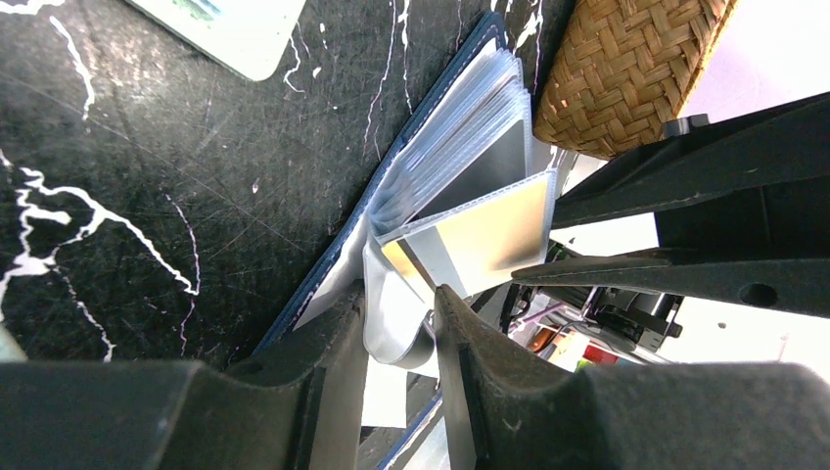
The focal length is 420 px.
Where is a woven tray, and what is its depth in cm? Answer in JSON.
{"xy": [638, 43], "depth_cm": 19.0}
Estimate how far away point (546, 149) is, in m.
0.294
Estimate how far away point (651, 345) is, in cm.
41.5
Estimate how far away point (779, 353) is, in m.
0.380
